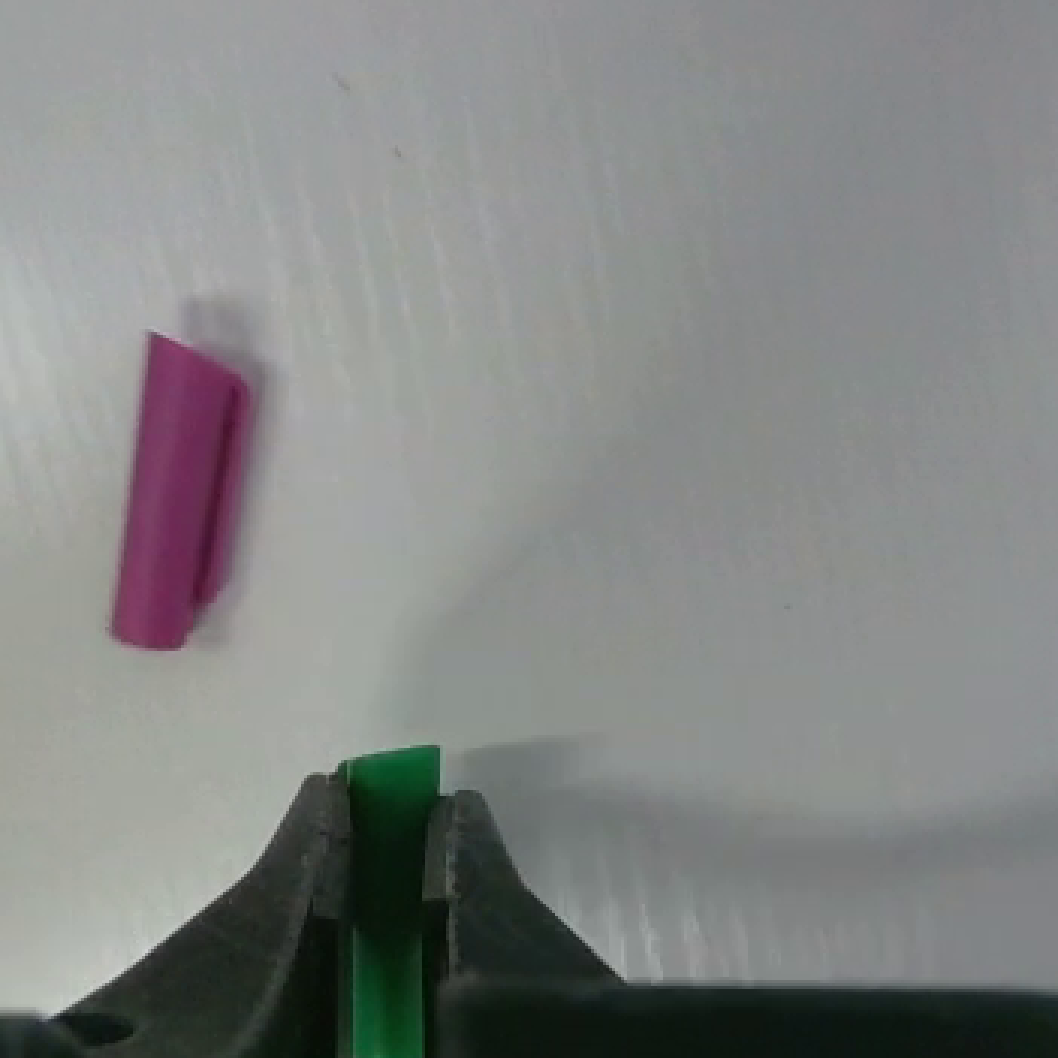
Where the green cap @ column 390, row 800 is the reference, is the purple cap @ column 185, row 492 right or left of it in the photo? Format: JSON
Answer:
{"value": "left"}
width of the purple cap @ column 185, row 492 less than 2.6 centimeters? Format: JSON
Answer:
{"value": true}
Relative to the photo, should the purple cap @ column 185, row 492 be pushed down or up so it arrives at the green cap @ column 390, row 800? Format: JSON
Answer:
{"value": "down"}
